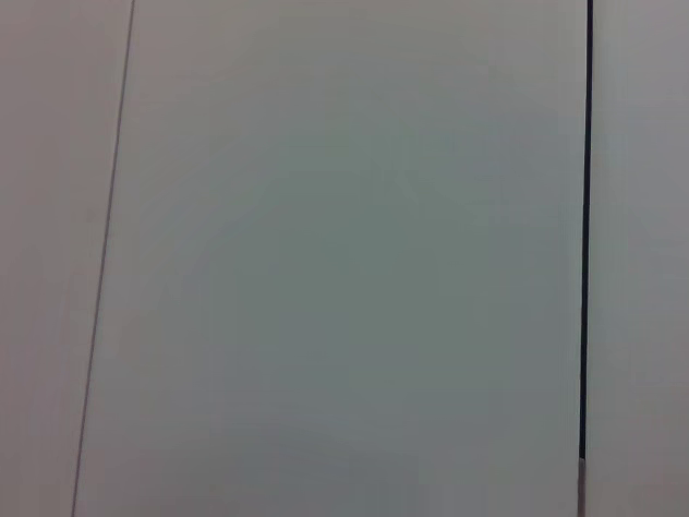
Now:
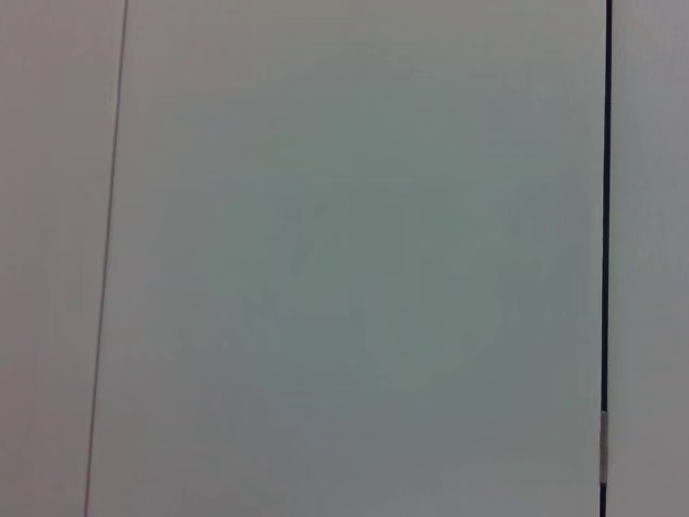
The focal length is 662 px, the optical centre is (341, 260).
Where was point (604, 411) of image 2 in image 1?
[582, 458]
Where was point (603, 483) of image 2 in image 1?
out of view
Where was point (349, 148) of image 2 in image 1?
[340, 192]
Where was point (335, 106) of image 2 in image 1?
[327, 151]
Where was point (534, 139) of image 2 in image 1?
[517, 188]
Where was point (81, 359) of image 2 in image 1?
[70, 393]
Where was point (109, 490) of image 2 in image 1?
out of view
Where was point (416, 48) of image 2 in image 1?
[406, 99]
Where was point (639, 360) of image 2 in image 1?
[616, 404]
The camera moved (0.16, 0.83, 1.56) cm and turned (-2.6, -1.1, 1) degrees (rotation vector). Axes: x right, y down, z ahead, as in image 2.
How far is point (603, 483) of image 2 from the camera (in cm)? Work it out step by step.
Same point in image 1: out of view, so can't triangulate
Depth ≈ 43.7 cm
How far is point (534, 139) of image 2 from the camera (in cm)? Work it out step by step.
Same point in image 1: (517, 188)
Lens distortion: small
Without the rotation = (517, 188) rotated by (2.6, 1.1, -1) degrees = (530, 154)
Shift in y = 154 − 139 = 15 px
Pixels from centre = 154 − 260 = -106 px
Depth = (focal length × move down − pixels from centre × move ahead) ÷ shift = (662 × 0.83 − (-106) × 1.56) ÷ 15 = (549.46 − (-165.36)) ÷ 15 = 714.82 ÷ 15 = 47.7 cm
